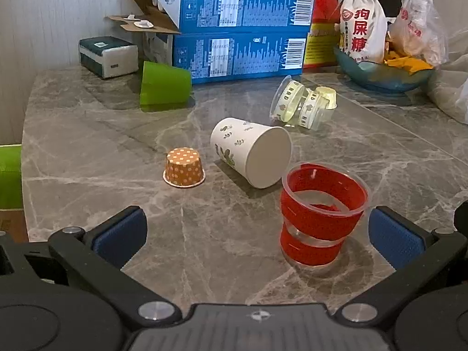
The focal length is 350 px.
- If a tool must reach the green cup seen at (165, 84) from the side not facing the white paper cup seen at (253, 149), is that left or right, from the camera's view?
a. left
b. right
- a.
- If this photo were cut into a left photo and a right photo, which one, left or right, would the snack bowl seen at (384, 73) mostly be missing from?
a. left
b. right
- a.
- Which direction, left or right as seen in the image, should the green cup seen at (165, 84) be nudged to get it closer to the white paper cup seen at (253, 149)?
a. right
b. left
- a.
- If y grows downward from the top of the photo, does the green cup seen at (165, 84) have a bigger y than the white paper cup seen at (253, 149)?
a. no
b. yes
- a.
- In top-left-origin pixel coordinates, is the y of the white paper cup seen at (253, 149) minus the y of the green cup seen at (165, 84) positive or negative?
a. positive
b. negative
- a.
